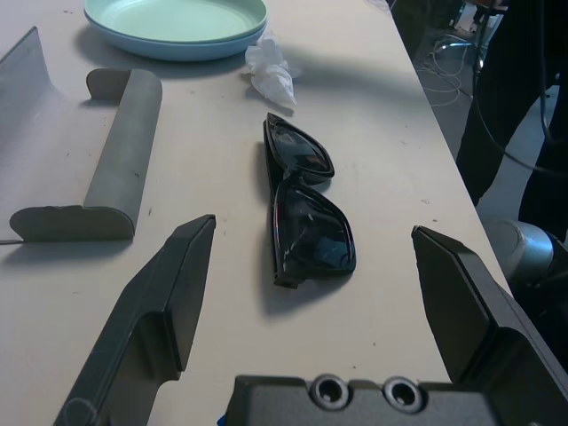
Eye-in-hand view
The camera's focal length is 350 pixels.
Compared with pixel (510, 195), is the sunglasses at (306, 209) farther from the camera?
No.

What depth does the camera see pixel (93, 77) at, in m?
0.282 meters.

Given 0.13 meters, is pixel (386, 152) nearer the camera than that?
No.

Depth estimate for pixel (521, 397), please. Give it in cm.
7.4 centimeters.

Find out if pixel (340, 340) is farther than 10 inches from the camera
No.

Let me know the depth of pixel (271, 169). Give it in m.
0.243 meters.

